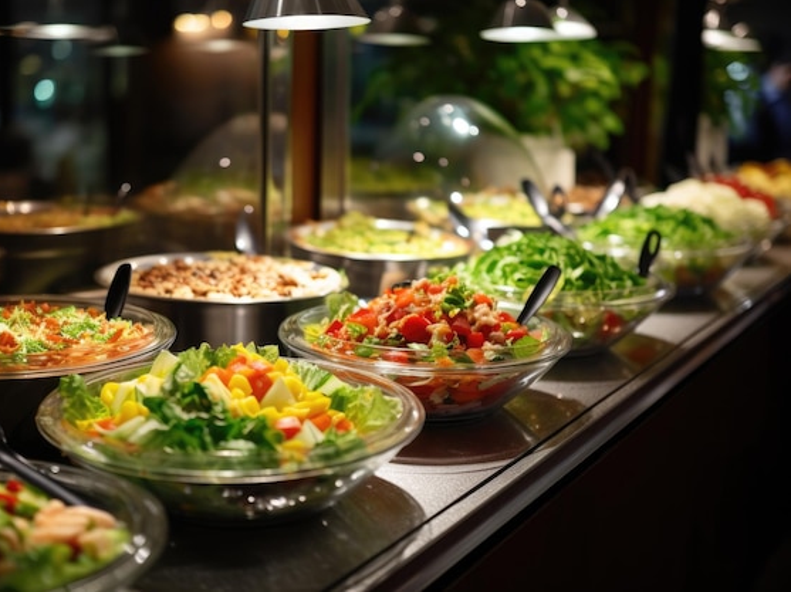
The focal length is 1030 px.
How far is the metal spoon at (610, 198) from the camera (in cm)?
346.7
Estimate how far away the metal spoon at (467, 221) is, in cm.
285.5
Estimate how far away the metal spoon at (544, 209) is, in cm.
296.5
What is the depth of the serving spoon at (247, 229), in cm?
247.3
